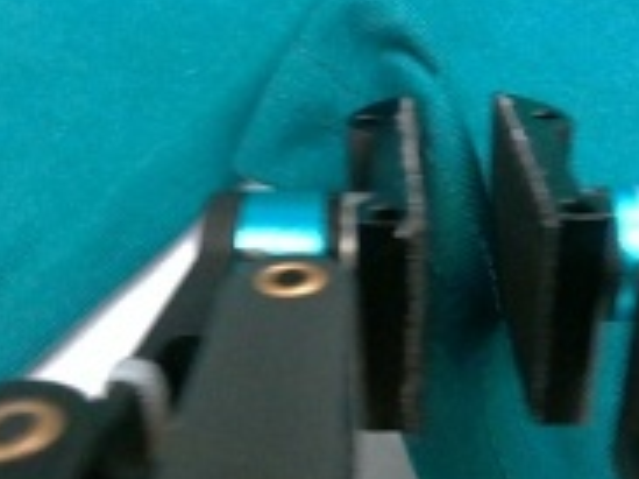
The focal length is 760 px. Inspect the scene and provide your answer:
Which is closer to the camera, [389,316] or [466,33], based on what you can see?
[389,316]

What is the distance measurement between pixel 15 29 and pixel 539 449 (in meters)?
0.097

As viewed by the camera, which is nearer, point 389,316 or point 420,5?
point 389,316

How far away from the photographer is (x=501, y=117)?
95mm

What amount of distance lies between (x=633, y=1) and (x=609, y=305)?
0.191 ft

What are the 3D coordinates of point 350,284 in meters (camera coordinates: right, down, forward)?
(0.003, 0.004, 0.072)

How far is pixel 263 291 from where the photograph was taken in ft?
0.235

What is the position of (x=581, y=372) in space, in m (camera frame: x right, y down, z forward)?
(0.029, 0.015, 0.083)

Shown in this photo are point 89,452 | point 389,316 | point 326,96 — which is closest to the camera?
point 89,452

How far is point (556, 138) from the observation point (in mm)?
90

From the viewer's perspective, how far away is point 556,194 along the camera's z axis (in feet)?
0.262

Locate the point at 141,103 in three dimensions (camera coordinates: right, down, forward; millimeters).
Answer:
(-25, -20, 112)

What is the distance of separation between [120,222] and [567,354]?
0.060m

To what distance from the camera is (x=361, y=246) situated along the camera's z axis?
81 millimetres

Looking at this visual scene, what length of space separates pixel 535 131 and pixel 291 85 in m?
0.037

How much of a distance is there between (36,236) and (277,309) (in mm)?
49

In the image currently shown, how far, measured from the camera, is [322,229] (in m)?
0.084

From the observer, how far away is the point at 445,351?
0.307 feet

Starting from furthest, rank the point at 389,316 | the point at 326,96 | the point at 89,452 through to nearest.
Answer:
the point at 326,96
the point at 389,316
the point at 89,452

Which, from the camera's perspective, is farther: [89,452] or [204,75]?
[204,75]

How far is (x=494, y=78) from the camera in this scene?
10.7cm

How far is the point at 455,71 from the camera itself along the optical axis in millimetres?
108
